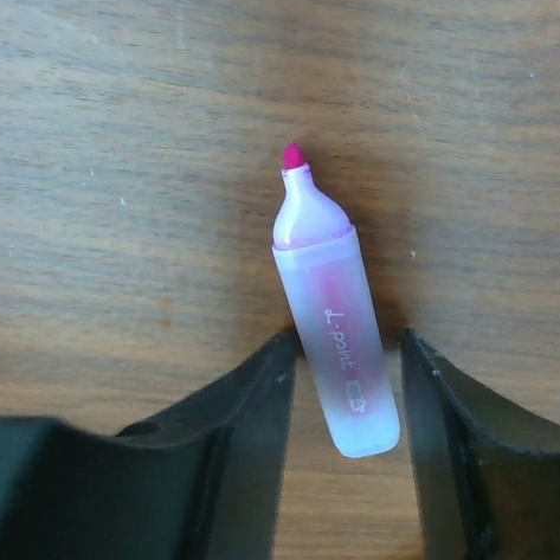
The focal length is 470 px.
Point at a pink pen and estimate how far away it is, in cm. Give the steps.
Pixel: (315, 245)
Edges: (292, 309), (369, 289)
Span in pixels = sqrt((369 - 292)^2 + (309 - 289)^2) = 80 px
Actual span ≈ 2.3 cm
Depth = focal length * actual span / span in pixels = 470 * 2.3 / 80 = 13.5 cm
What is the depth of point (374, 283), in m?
0.15
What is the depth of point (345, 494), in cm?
18.7
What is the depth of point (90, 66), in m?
0.12
